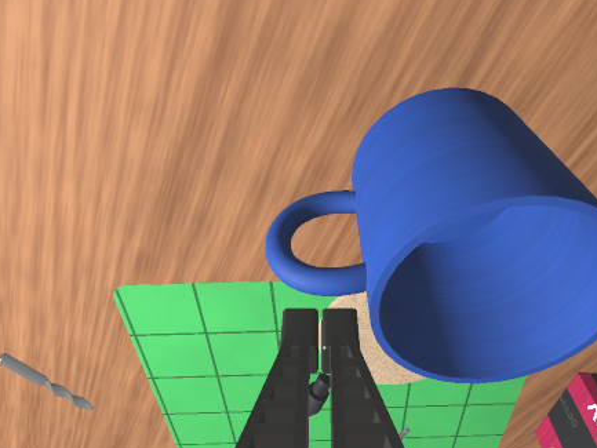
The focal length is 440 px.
1. how far apart the mug located at (479,266) and pixel (491,99)
No need to be exact. Tell me briefly.
Estimated: 0.08 m.
2. does pixel (246,149) sit further than 0.3 m away from the lens
(yes/no)
no
3. I need to know: is the plug located at (319,393) over 0.6 m from the camera? (yes/no)
no
4. Is pixel (277,156) set back farther from the camera than pixel (106,243)? (yes/no)
no
5. What's the distance from my viewpoint to pixel (491,99)? No need to be exact. Tell me briefly.
Roughly 0.17 m.
